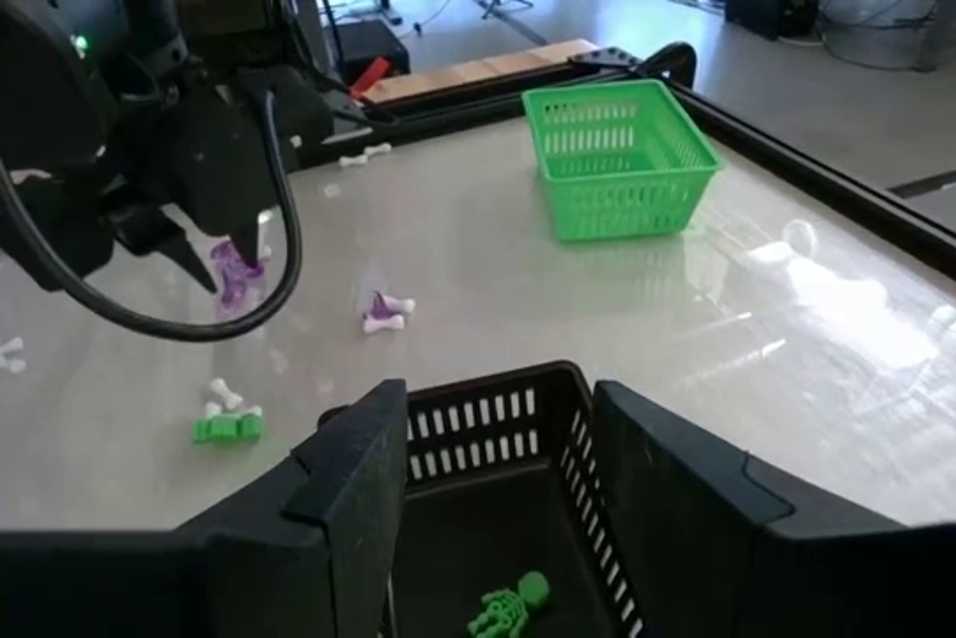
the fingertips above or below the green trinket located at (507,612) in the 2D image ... above
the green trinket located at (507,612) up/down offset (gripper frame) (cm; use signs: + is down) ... 12.3
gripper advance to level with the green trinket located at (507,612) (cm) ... 6.5
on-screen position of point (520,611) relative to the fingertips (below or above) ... below
